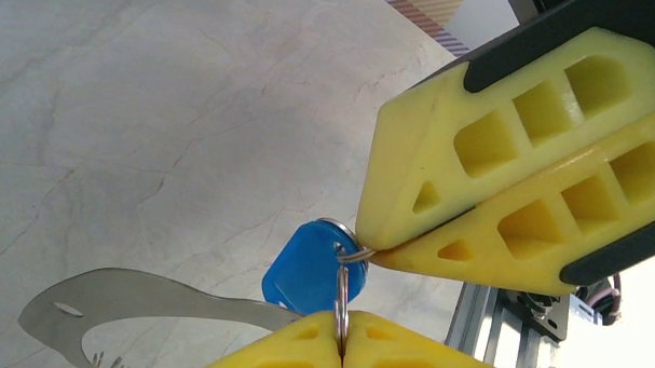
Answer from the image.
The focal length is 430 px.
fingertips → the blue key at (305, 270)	2 cm.
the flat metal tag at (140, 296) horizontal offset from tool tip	Left by 12 cm.
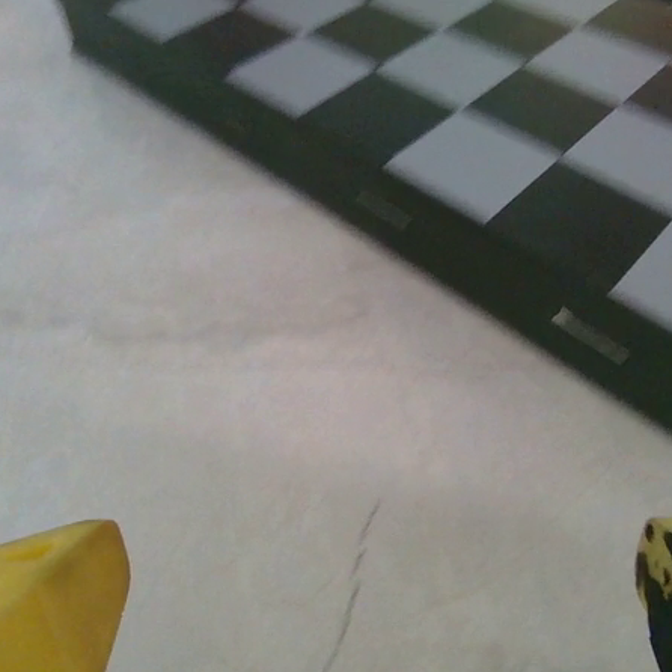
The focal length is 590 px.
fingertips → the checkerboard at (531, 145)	15 cm.
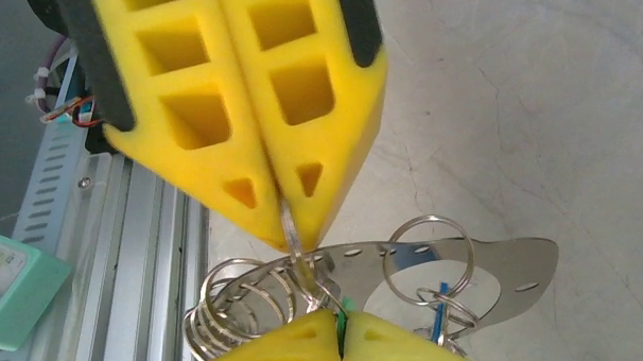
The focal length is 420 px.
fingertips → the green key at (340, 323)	1 cm.
